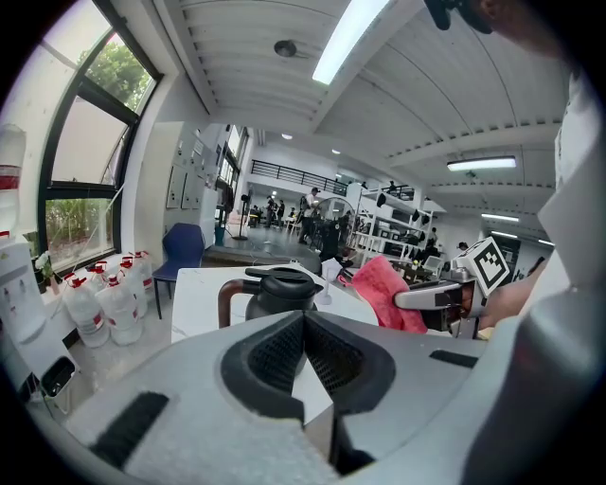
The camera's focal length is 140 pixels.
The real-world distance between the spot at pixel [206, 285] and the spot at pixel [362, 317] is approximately 0.62 m.
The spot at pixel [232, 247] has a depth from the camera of 2.64 m.
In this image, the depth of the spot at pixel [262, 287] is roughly 0.20 m.
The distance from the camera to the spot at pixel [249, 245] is 3.04 m.
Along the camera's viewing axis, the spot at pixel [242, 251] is 2.58 m out.
